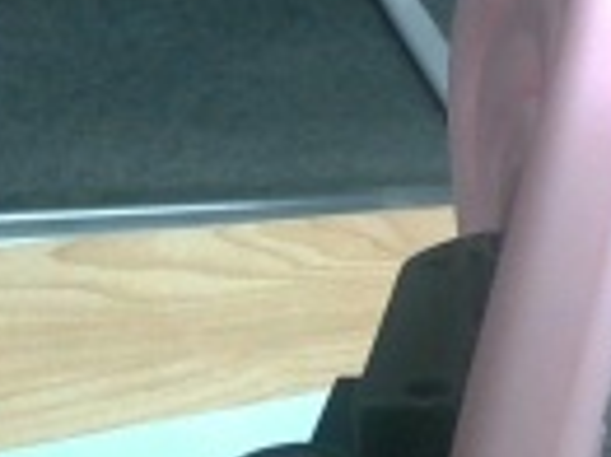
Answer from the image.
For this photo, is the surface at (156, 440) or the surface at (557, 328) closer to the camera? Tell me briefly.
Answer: The surface at (557, 328), it seems.
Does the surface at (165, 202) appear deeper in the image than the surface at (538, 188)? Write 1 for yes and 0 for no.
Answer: 1
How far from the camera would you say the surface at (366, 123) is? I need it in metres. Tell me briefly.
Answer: 1.516 m, roughly.
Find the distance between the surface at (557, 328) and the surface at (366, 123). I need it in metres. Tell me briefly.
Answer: 1.466 m
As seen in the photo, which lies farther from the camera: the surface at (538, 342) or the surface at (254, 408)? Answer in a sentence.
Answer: The surface at (254, 408) is further.
